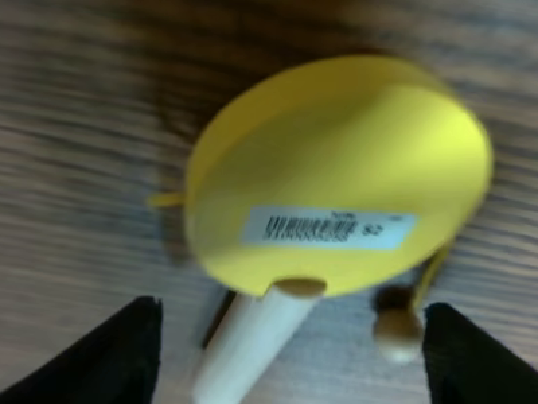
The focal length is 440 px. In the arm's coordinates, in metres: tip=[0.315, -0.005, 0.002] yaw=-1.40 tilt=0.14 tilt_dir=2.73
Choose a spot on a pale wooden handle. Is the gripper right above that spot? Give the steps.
Pale wooden handle: pixel (253, 344)
Where the gripper would land: (290, 317)
Gap right in the image ≈ -0.008 m
Gap up in the image ≈ -0.003 m
Image right, in the arm's axes = (cos(yaw), sin(yaw)) = (cos(-1.40), sin(-1.40)) = (0.170, -0.985)
Image up, in the arm's axes = (-sin(yaw), cos(yaw)) = (0.985, 0.170)
Move = gap right * image right + gap up * image up = -0.008 * (0.170, -0.985) + (-0.003) * (0.985, 0.170) = (-0.004, 0.007) m
New position = tip + move = (0.315, -0.005) + (-0.004, 0.007) = (0.311, 0.002) m
Length of the move = sqrt((-0.004)^2 + 0.007^2) = 0.008 m
Lined up (within 0.02 m)? 0.008 < 0.02, so yes
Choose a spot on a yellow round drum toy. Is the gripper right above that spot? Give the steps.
Yellow round drum toy: pixel (340, 189)
Where the gripper would land: (290, 317)
Gap right in the image ≈ 0.008 m
Gap up in the image ≈ 0.041 m
Image right, in the arm's axes = (cos(yaw), sin(yaw)) = (cos(-1.40), sin(-1.40)) = (0.170, -0.985)
Image up, in the arm's axes = (-sin(yaw), cos(yaw)) = (0.985, 0.170)
Move = gap right * image right + gap up * image up = 0.008 * (0.170, -0.985) + 0.041 * (0.985, 0.170) = (0.042, -0.001) m
New position = tip + move = (0.315, -0.005) + (0.042, -0.001) = (0.357, -0.006) m
Length of the move = sqrt(0.042^2 + (-0.001)^2) = 0.042 m
Lined up (within 0.02 m)? 0.042 >= 0.02, so no
